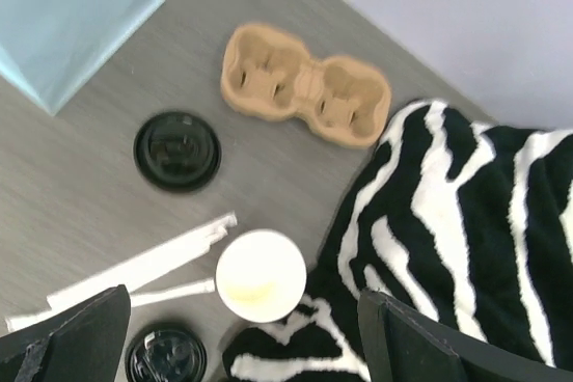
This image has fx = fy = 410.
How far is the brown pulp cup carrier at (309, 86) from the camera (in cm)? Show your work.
Real span ≈ 21.4 cm
Opposite edges: (224, 59), (388, 112)
Span in the image = sqrt((388 - 224)^2 + (112 - 59)^2) = 172 px
Distance from the camera = focal length * real span / span in the image = 410 * 21.4 / 172 = 51.0 cm
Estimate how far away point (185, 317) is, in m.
0.497
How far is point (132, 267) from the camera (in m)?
0.486
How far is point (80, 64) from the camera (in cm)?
46.0
